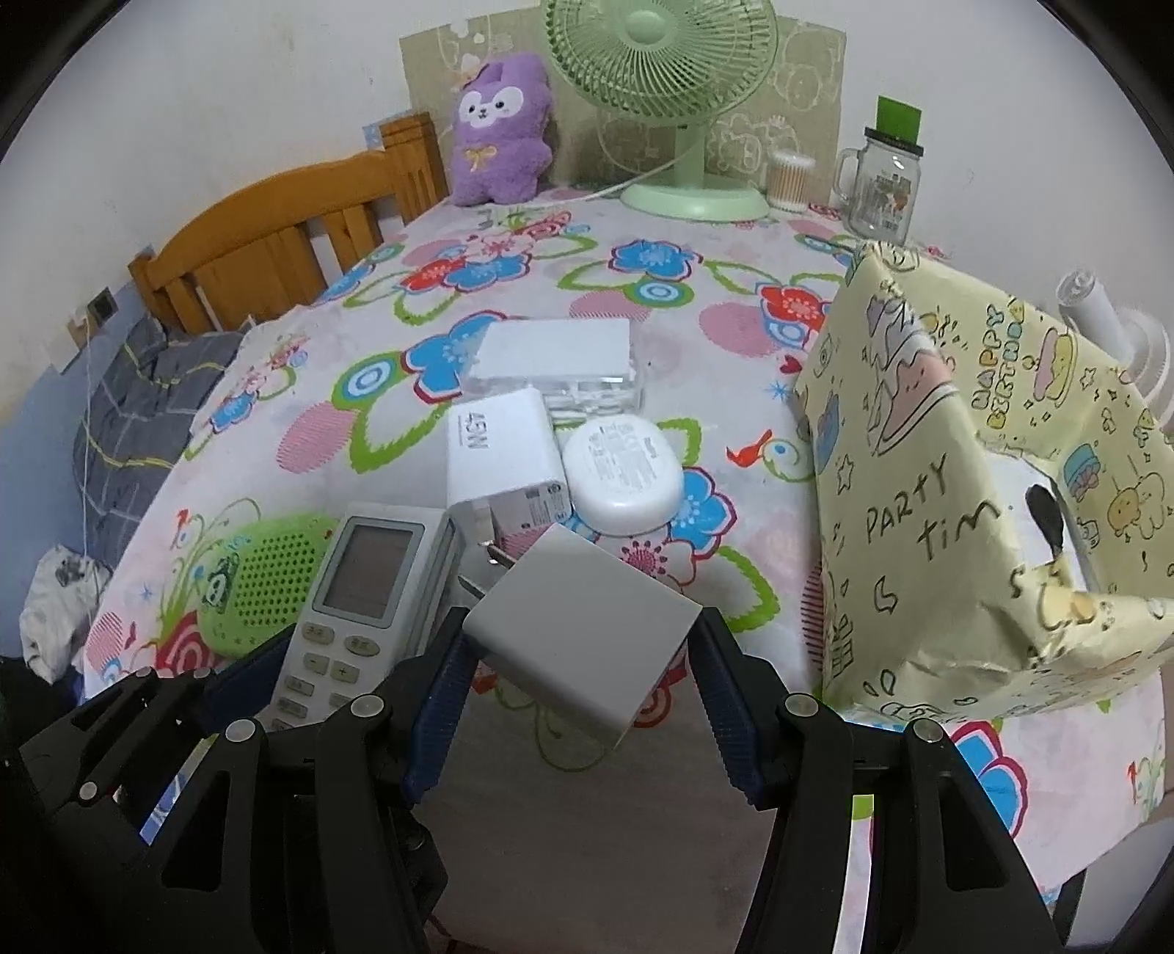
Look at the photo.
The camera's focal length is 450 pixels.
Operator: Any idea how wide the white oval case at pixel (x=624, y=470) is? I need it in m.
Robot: Close to 0.044 metres.
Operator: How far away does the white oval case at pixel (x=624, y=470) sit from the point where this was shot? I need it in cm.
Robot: That's 17.2 centimetres.
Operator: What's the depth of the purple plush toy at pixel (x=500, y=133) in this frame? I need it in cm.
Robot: 40.0 centimetres from the camera.
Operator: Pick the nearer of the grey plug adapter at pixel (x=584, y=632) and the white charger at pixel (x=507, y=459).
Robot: the grey plug adapter
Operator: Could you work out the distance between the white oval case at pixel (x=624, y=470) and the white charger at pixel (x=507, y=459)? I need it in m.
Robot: ~0.045 metres
